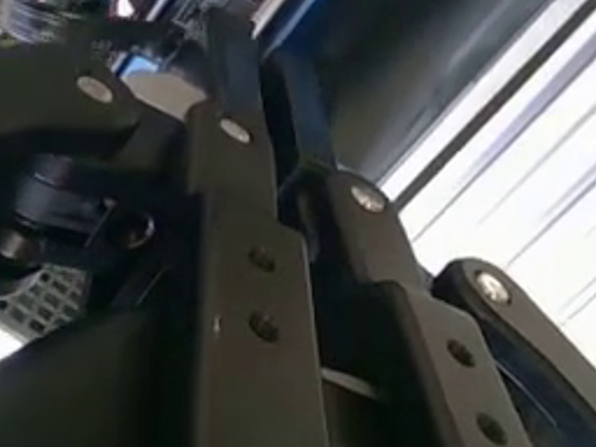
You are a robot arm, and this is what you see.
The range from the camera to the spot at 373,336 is 4.1 in.
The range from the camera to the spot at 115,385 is 3.2 in.
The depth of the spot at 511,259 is 16.6 in.
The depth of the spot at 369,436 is 3.6 in.
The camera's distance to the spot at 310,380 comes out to 3.3 in.
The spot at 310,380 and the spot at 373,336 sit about 0.8 in from each other.
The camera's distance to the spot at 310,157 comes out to 5.5 in.
